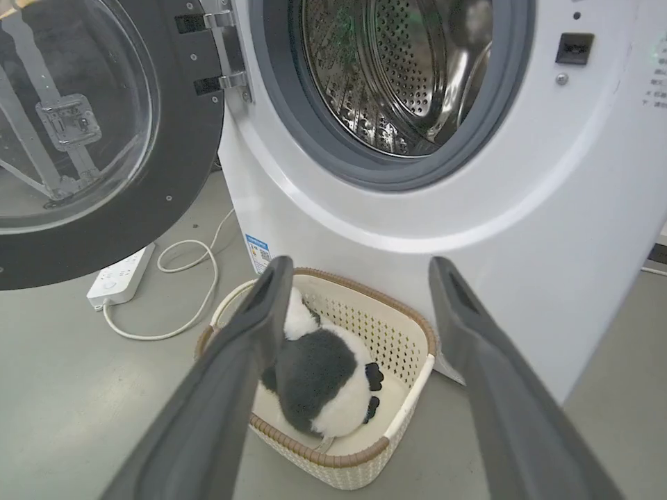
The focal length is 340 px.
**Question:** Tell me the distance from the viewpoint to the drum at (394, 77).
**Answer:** 692 millimeters

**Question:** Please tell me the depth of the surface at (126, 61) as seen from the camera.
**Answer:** 406 millimeters

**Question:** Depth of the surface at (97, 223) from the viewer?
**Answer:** 477 millimeters

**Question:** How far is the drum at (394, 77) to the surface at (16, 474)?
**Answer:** 938 millimeters

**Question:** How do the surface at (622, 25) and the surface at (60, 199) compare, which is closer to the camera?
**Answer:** the surface at (622, 25)

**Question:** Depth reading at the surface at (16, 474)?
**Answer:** 508 millimeters

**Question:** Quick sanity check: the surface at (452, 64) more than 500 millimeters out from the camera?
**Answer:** yes

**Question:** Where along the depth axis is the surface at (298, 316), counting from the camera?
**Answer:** 515 millimeters

